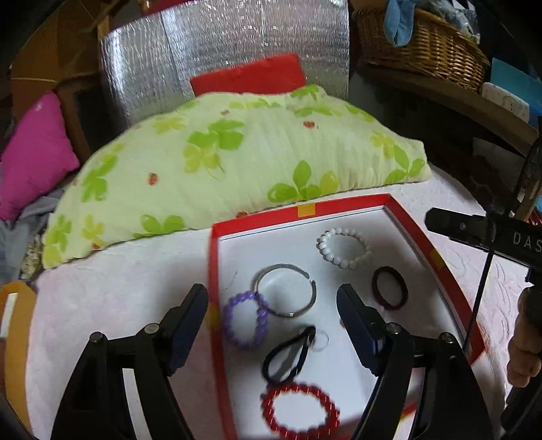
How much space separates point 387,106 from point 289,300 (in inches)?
39.59

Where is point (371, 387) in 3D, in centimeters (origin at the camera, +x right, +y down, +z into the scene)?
(9.1, 14.1, 13.3)

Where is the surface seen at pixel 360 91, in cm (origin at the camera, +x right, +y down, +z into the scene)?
(39.6, -61.8, 69.6)

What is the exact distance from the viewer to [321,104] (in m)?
0.405

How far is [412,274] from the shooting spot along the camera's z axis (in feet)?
0.692

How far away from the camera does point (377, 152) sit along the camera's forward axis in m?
0.308

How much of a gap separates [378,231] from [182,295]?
27.2 centimetres

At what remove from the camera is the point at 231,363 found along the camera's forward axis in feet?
0.540

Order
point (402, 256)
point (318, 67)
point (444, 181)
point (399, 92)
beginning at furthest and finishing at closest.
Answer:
point (399, 92), point (318, 67), point (444, 181), point (402, 256)

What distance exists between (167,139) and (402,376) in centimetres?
38.8

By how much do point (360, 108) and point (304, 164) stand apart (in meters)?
0.739

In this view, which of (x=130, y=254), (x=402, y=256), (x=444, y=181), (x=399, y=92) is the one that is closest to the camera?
(x=402, y=256)

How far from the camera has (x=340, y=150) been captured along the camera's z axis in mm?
298

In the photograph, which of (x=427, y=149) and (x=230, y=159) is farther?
(x=427, y=149)

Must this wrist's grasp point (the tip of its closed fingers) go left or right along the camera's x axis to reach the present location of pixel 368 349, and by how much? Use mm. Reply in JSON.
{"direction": "right", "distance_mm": 43}

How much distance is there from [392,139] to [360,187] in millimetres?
129

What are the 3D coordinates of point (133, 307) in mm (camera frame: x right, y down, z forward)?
(-179, 98, 214)

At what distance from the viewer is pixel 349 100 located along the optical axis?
2.375ft

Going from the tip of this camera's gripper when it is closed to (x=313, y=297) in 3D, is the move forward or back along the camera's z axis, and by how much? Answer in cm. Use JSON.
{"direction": "forward", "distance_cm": 7.4}

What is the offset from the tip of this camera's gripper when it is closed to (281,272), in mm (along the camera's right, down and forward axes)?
(12, 11, 102)

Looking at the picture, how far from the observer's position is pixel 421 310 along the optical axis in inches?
6.95

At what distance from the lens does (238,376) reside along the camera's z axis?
0.155 metres

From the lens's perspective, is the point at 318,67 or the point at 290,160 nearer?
the point at 290,160

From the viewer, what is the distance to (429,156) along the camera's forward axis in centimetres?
64.8

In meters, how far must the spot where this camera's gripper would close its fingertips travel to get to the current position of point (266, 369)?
0.092

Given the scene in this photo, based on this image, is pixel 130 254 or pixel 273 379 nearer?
pixel 273 379

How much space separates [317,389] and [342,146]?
32.3cm
